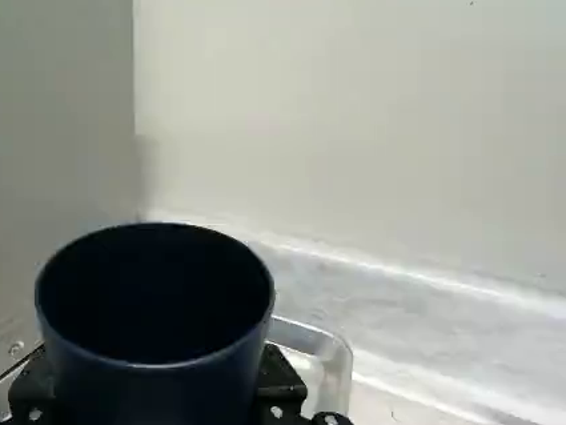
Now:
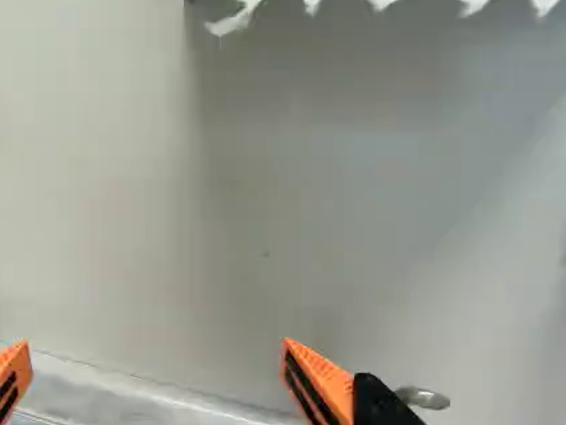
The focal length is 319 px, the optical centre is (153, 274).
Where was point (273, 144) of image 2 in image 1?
out of view
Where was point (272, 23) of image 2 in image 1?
out of view
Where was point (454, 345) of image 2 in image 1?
out of view
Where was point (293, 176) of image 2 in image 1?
out of view
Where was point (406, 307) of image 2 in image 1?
out of view
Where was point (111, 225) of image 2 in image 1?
out of view
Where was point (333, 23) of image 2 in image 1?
out of view
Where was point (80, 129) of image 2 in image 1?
out of view
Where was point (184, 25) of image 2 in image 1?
out of view
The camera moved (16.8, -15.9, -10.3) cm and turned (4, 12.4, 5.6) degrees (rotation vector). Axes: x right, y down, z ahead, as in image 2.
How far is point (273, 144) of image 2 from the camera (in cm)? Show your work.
Match in image 1: out of view, so can't triangulate
Estimated depth: about 28.5 cm
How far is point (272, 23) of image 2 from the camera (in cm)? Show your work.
Match in image 1: out of view, so can't triangulate
Estimated depth: about 25.1 cm
